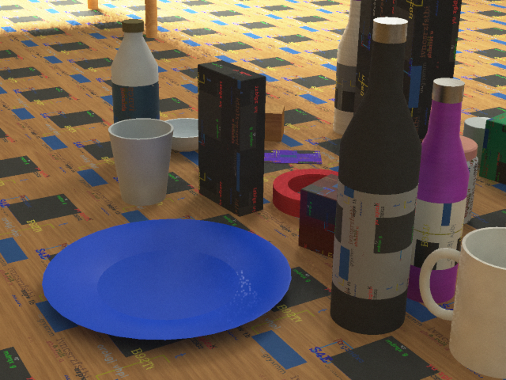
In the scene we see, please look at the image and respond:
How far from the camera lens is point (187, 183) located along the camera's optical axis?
117.6 cm

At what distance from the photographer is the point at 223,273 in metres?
0.93

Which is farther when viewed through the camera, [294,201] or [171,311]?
[294,201]

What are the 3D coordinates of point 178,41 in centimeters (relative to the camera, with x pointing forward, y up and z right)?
(194.7, 34.1, -17.2)

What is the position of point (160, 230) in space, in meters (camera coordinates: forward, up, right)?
(1.007, -0.049, -0.110)

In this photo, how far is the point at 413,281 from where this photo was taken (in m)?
0.89

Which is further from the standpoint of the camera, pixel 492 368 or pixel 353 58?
pixel 353 58

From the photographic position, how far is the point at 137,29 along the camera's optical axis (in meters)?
1.16

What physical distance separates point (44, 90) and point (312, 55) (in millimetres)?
595

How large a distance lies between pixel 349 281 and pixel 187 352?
6.67 inches

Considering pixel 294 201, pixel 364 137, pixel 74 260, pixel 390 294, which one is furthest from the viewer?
pixel 294 201

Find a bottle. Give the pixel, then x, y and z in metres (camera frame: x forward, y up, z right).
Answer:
(376, 195), at (0.773, -0.005, 0.113)

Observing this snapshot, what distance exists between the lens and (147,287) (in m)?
0.90

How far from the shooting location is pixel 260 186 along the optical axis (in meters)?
1.08

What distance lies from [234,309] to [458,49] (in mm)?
1253

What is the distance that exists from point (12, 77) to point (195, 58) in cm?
38.5

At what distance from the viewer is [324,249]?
0.98 metres

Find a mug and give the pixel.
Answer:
[475,300]

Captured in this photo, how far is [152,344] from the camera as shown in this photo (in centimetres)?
80.9
